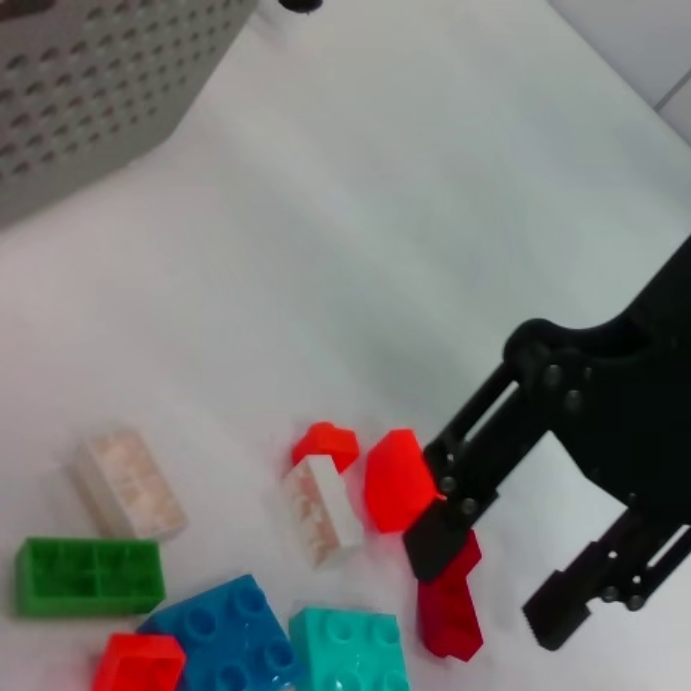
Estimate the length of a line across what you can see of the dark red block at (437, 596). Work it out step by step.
True span ≈ 1.7 cm
Opposite edges: (417, 597), (470, 596)
Span in pixels = sqrt((470 - 417)^2 + (597 - 596)^2) = 53 px
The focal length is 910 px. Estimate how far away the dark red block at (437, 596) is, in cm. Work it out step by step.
Distance from the camera = focal length * true span / span in pixels = 910 * 1.7 / 53 = 29.2 cm
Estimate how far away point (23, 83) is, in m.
0.215
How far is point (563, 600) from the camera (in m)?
0.262
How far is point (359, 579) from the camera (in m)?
0.281
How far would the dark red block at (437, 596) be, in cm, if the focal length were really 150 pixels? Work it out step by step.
Distance from the camera = focal length * true span / span in pixels = 150 * 1.7 / 53 = 4.8 cm
